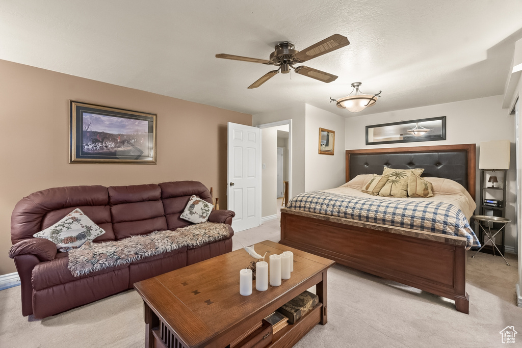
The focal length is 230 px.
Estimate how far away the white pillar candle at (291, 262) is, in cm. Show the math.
Edges: (284, 251), (292, 271)
Physical size ≈ 15.9 cm
Size in pixels = √((292 − 284)² + (271 − 251)²) = 22 px
Distance from the camera = focal length × physical size ÷ size in pixels = 230 × 15.9 ÷ 22 = 166.2 cm
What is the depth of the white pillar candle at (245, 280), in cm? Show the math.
Edges: (245, 268), (245, 295)
Physical size ≈ 16.7 cm
Size in pixels = 295 − 268 = 27 px
Distance from the camera = focal length × physical size ÷ size in pixels = 230 × 16.7 ÷ 27 = 142.3 cm
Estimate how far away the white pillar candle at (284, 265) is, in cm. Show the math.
Edges: (284, 251), (286, 279)
Physical size ≈ 19.4 cm
Size in pixels = √((286 − 284)² + (279 − 251)²) = 28 px
Distance from the camera = focal length × physical size ÷ size in pixels = 230 × 19.4 ÷ 28 = 159.4 cm
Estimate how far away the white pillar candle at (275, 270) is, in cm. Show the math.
Edges: (275, 254), (275, 286)
Physical size ≈ 21.3 cm
Size in pixels = 286 − 254 = 32 px
Distance from the camera = focal length × physical size ÷ size in pixels = 230 × 21.3 ÷ 32 = 153.1 cm
